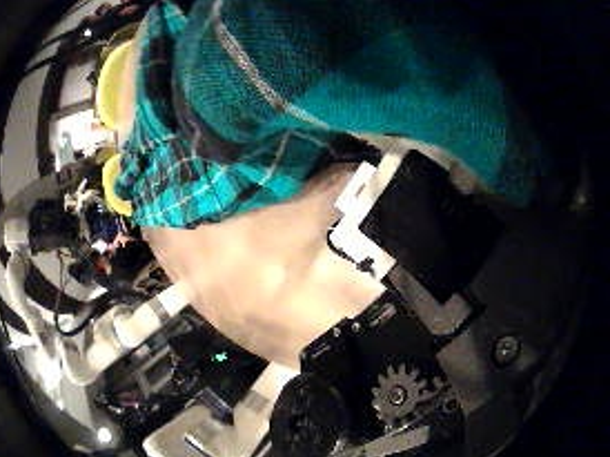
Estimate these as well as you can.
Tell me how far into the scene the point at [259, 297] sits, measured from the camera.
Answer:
That's 0.186 metres.
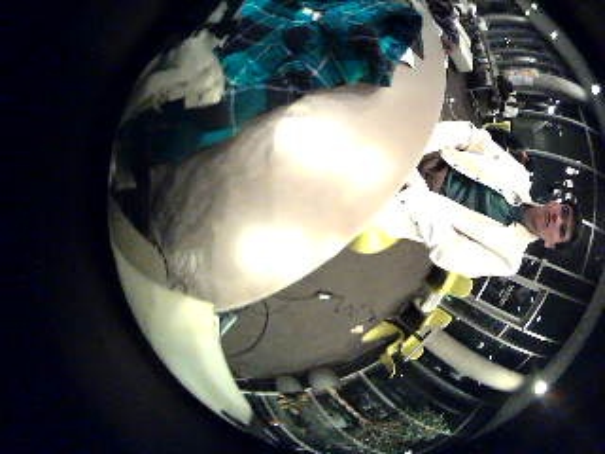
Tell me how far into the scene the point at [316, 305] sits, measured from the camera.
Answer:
That's 1.059 metres.
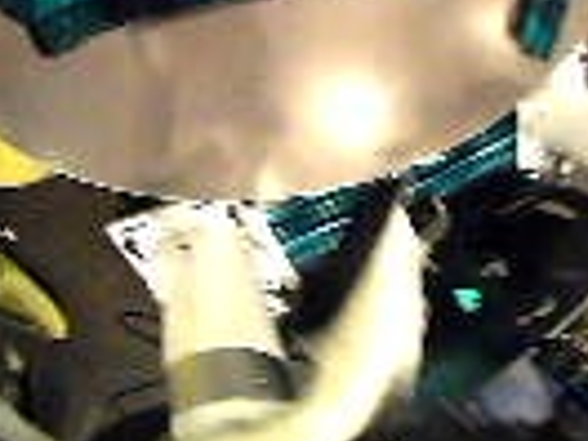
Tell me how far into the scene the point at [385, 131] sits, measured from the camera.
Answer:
That's 0.248 metres.
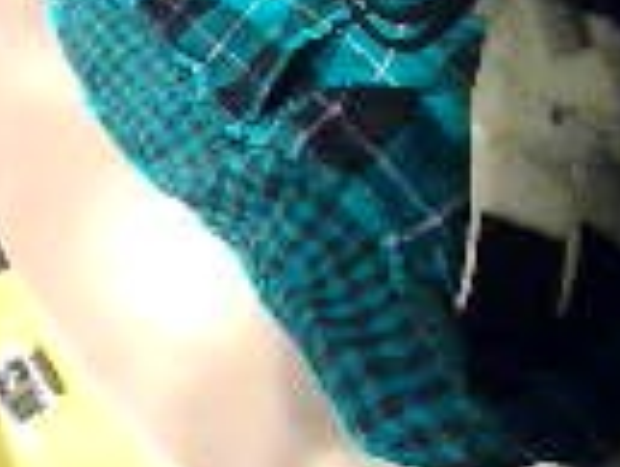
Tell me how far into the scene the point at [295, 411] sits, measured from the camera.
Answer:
That's 0.184 metres.
